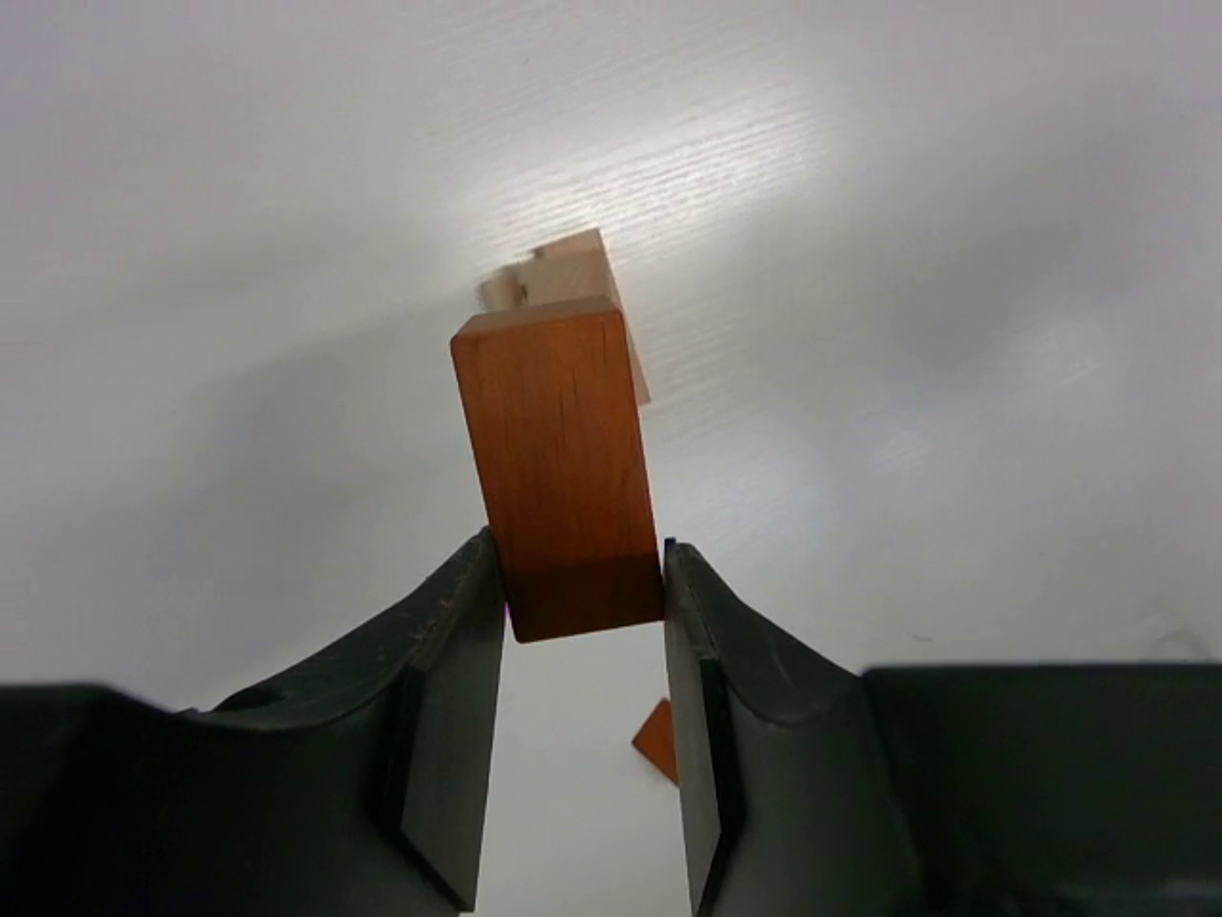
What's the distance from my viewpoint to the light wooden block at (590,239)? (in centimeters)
30.2 cm.
